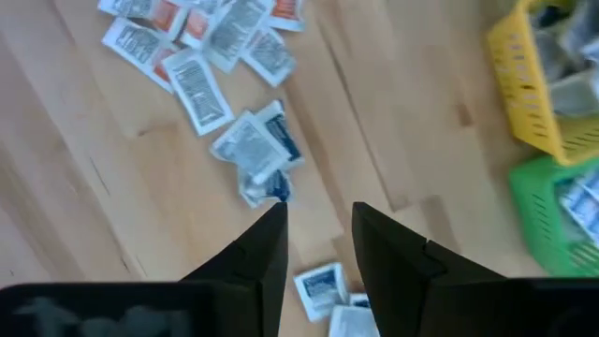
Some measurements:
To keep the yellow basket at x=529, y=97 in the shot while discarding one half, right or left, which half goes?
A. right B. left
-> B.
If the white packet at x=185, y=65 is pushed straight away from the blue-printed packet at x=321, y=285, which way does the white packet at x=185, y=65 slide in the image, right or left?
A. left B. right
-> A.
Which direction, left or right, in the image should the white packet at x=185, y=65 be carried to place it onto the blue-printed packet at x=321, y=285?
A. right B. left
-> A.
